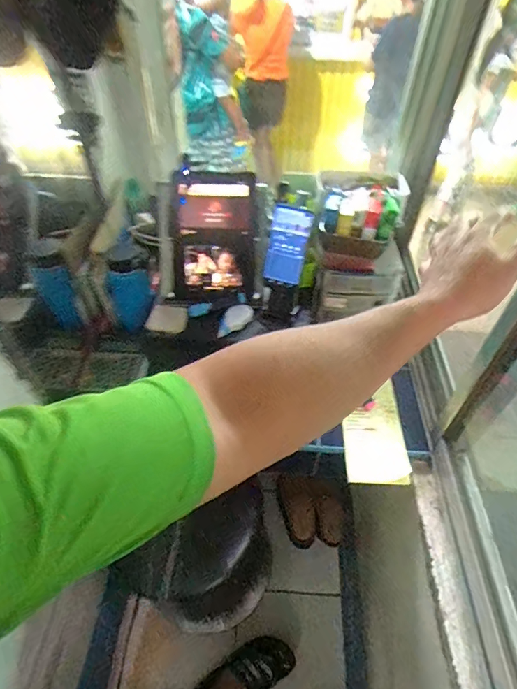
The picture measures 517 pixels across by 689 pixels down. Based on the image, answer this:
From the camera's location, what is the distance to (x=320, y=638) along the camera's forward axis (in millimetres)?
1120

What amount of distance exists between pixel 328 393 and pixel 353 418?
0.46 m

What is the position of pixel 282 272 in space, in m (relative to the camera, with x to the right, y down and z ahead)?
(0.047, -0.141, 0.795)

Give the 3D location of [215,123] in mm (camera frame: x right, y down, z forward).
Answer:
(-250, -1285, 2376)

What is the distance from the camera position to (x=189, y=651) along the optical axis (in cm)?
110.7

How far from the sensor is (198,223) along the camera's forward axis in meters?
0.80

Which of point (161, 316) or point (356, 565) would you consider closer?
point (161, 316)

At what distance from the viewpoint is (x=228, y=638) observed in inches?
44.79

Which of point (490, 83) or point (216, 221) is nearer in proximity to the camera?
point (216, 221)

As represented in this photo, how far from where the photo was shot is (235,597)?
47.01 inches

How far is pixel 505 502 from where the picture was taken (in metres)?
1.56

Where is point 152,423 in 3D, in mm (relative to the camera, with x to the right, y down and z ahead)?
(-65, 48, 251)

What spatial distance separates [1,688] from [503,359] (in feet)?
2.98

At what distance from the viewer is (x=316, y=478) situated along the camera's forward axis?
4.266ft

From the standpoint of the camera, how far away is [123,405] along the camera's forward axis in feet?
0.82

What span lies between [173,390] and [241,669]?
1165mm

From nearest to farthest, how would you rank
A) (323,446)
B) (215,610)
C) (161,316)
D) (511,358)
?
(511,358)
(323,446)
(161,316)
(215,610)

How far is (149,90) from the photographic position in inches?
41.87

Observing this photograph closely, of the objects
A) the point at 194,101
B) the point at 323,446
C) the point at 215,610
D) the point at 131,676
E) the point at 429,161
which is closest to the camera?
the point at 323,446

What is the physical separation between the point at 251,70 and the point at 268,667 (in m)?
2.71

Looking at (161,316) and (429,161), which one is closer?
(161,316)

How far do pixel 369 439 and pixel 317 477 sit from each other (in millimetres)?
606

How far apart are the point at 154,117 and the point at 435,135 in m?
0.78
